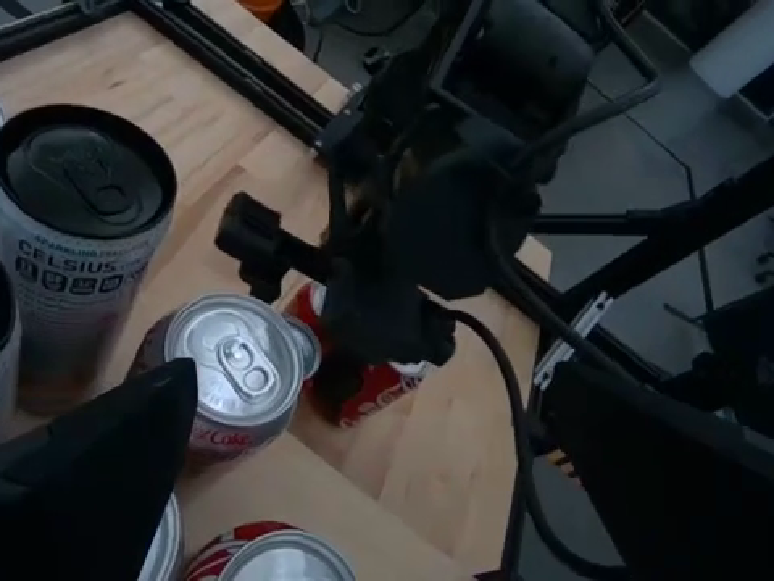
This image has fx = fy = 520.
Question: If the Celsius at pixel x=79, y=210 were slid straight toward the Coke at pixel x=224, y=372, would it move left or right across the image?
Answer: Right

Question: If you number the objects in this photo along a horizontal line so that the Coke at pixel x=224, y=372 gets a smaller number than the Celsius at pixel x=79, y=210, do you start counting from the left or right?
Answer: Right

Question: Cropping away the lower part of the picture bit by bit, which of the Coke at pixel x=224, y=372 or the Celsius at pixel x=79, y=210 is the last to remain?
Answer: The Celsius

